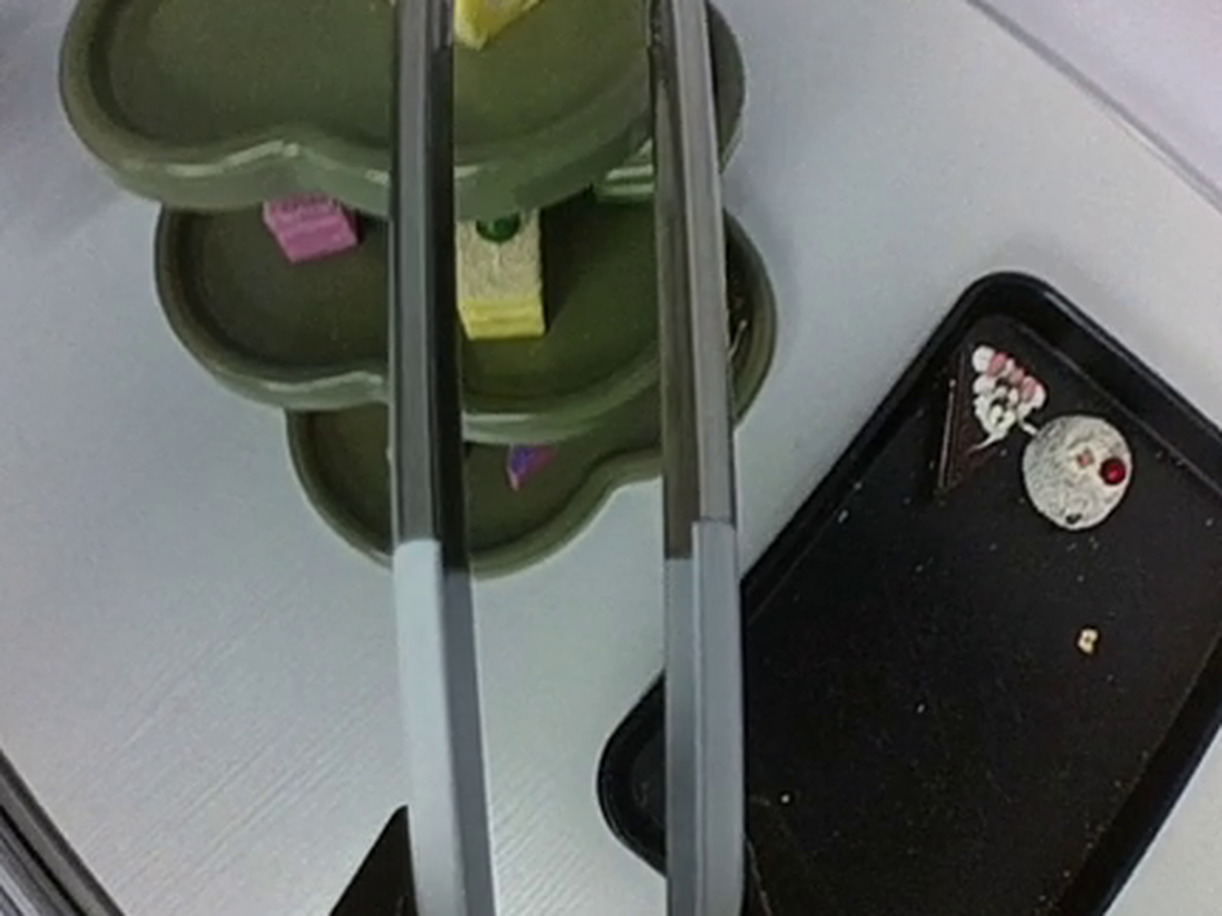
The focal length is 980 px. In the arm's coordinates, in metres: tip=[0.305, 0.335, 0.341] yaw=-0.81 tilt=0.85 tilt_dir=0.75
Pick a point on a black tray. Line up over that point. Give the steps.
Black tray: pixel (968, 775)
Spot straight below the gripper: (583, 765)
Gap right in the picture ≈ 0.180 m
Gap up in the picture ≈ -0.017 m
Picture right, in the arm's axes = (cos(yaw), sin(yaw)) = (cos(-0.81), sin(-0.81)) = (0.689, -0.724)
Picture up, in the arm's axes = (-sin(yaw), cos(yaw)) = (0.724, 0.689)
Move = gap right * picture right + gap up * picture up = 0.180 * (0.689, -0.724) + (-0.017) * (0.724, 0.689) = (0.112, -0.142) m
Target = tip + move = (0.305, 0.335) + (0.112, -0.142) = (0.417, 0.193) m
Length of the move = sqrt(0.112^2 + (-0.142)^2) = 0.181 m
Lined up to begin with (within 0.02 m)? 0.181 >= 0.02, so no
